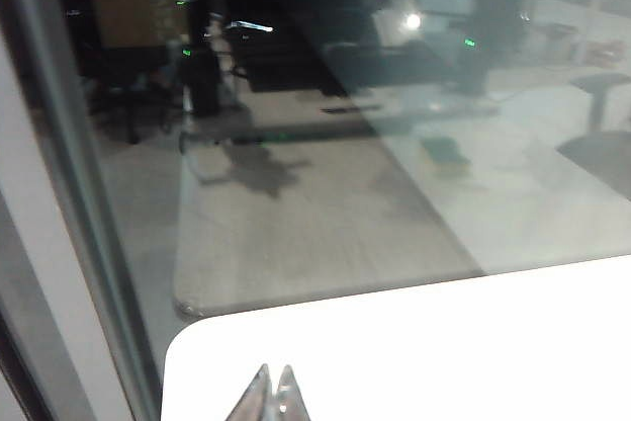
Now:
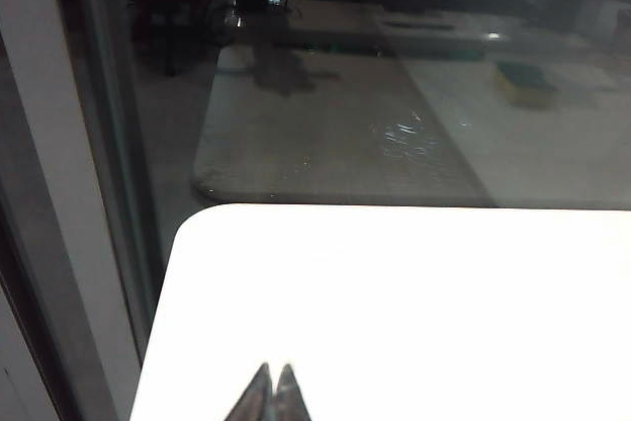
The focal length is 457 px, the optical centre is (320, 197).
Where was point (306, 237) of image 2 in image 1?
[272, 342]
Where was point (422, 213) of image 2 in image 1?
[362, 302]
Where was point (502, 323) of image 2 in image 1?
[423, 395]
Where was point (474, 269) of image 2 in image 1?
[403, 350]
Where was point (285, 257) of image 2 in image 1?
[256, 364]
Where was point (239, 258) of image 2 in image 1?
[220, 371]
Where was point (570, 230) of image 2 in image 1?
[478, 299]
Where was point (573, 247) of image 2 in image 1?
[479, 316]
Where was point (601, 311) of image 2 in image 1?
[498, 371]
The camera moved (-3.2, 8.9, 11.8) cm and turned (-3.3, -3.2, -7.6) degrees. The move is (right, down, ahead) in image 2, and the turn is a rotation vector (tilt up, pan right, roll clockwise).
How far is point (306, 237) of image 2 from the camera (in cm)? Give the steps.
In image 1: (272, 342)
Lens distortion: small
Corrected for the turn = (272, 342) rotated by (3.3, 3.2, 7.6) degrees = (282, 307)
Shift in y = 307 - 237 = 70 px
Pixels from centre = 307 - 197 = 110 px
Depth = (focal length * move down - pixels from centre * move ahead) / shift = (457 * 8.9 - 110 * 11.8) / 70 = (4067.3 - 1298) / 70 = 2769.3 / 70 = 39.6 cm
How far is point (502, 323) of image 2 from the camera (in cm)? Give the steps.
In image 1: (423, 395)
Lens distortion: small
Corrected for the turn = (423, 395) rotated by (3.3, 3.2, 7.6) degrees = (422, 380)
Shift in x = 422 - 502 = -80 px
Pixels from centre = 422 - 320 = 102 px
Depth = (focal length * move right - pixels from centre * move ahead) / shift = (457 * (-3.2) - 102 * 11.8) / (-80) = (-1462.4 - 1203.6) / (-80) = -2666 / (-80) = 33.3 cm
